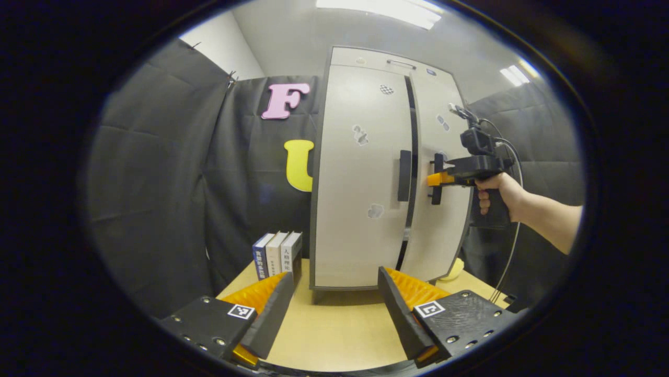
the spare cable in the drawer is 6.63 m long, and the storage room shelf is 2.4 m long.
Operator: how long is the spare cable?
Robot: 6.63 m
Operator: How much distance lies between the point at 360,173 and the spot at 231,144, point to point? [cm] A rough figure will do. Write numbers in words.
Robot: eighty-three centimetres
Operator: What is the depth value of the spot at 306,245? [cm] A rough figure will do. Write numbers in words.
Robot: ninety-one centimetres
Operator: How far away does the point at 360,173 sit from the point where this was shot? [cm] A rough figure will do. Write numbers in words.
Robot: forty-three centimetres
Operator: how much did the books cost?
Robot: can't tell from the photo
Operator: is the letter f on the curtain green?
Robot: no, it's pink
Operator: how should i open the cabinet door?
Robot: grip the dark handle and pull gently
Operator: Tell me: the spot at 381,253 or the spot at 231,144, which is nearer the camera?
Robot: the spot at 381,253
